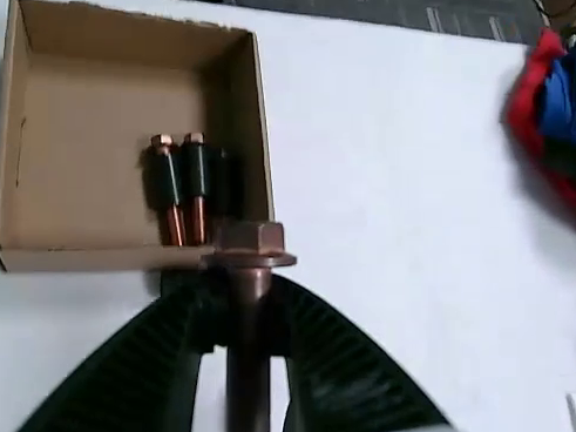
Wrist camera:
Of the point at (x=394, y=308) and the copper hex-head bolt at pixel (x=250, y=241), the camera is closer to the copper hex-head bolt at pixel (x=250, y=241).
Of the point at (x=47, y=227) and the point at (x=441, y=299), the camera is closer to the point at (x=47, y=227).
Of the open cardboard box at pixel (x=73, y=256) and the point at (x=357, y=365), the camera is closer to the point at (x=357, y=365).
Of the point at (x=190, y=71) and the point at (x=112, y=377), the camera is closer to the point at (x=112, y=377).
